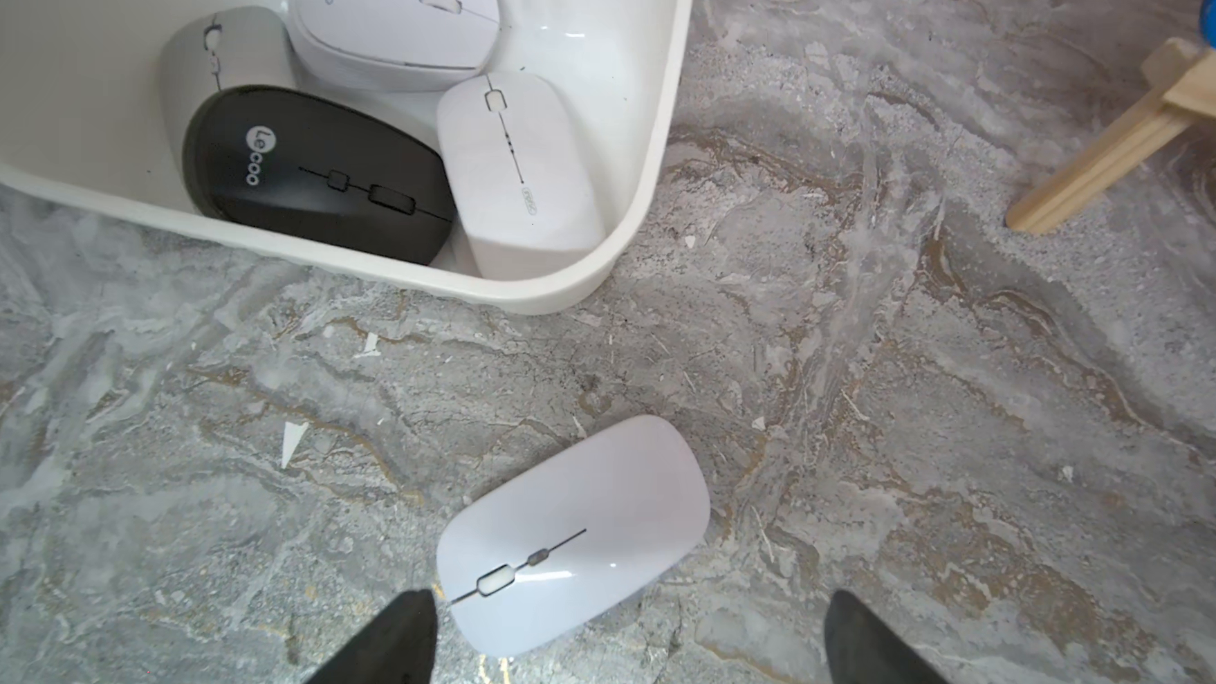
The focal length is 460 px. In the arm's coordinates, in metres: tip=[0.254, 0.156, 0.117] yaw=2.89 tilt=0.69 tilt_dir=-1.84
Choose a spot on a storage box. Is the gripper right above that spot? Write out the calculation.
Storage box: pixel (91, 3)
Spot straight below the gripper: (629, 544)
Offset right in the picture ≈ -0.218 m
Offset up in the picture ≈ 0.195 m
Picture right, in the arm's axes = (cos(yaw), sin(yaw)) = (cos(2.89), sin(2.89)) = (-0.969, 0.249)
Picture up, in the arm's axes = (-sin(yaw), cos(yaw)) = (-0.249, -0.969)
Move = offset right · picture right + offset up · picture up = -0.218 · (-0.969, 0.249) + 0.195 · (-0.249, -0.969) = (0.163, -0.243) m
Goal = tip + move = (0.254, 0.156) + (0.163, -0.243) = (0.417, -0.087) m
Distance to move = √(0.163² + (-0.243)²) = 0.293 m
Lined up (within 0.02 m)? 0.293 ≥ 0.02, so no
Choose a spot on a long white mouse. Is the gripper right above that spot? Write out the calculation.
Long white mouse: pixel (520, 181)
Spot straight below the gripper: (629, 544)
Offset right in the picture ≈ -0.047 m
Offset up in the picture ≈ 0.136 m
Picture right, in the arm's axes = (cos(yaw), sin(yaw)) = (cos(2.89), sin(2.89)) = (-0.969, 0.249)
Picture up, in the arm's axes = (-sin(yaw), cos(yaw)) = (-0.249, -0.969)
Move = offset right · picture right + offset up · picture up = -0.047 · (-0.969, 0.249) + 0.136 · (-0.249, -0.969) = (0.012, -0.143) m
Goal = tip + move = (0.254, 0.156) + (0.012, -0.143) = (0.266, 0.013) m
Distance to move = √(0.012² + (-0.143)²) = 0.144 m
Lined up (within 0.02 m)? 0.144 ≥ 0.02, so no
